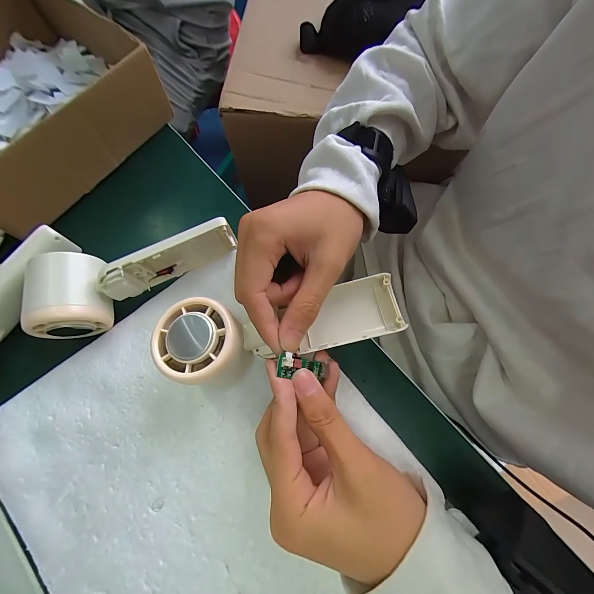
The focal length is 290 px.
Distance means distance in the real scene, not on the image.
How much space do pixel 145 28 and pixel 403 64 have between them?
560mm

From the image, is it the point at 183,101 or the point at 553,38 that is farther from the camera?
the point at 183,101

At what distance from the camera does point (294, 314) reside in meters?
0.19

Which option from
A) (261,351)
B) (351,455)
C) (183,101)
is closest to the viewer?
(351,455)

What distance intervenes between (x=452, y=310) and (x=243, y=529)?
11.10 inches

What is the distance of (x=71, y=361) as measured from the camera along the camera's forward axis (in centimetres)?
23.9

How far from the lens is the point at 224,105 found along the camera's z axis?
0.33 meters

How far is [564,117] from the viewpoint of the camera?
0.19m

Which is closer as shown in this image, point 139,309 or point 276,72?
point 139,309

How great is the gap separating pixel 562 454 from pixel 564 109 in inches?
8.87

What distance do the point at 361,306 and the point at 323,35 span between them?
37.0 centimetres

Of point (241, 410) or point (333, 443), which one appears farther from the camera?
point (241, 410)

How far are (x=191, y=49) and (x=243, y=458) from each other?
740 millimetres

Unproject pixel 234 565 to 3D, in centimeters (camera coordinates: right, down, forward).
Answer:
(-4.3, 18.3, 20.0)

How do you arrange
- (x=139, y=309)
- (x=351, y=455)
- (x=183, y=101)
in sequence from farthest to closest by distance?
(x=183, y=101)
(x=139, y=309)
(x=351, y=455)

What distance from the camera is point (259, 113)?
0.33 m

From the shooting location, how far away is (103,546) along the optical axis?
20.4 cm

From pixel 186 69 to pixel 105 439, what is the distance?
2.262ft

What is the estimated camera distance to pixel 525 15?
202 mm

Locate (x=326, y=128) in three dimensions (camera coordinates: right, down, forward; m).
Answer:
(0.028, -0.156, 0.272)

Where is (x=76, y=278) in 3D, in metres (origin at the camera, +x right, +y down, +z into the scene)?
(-0.166, -0.014, 0.222)

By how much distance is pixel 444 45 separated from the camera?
253 mm

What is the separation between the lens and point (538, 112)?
0.655 ft
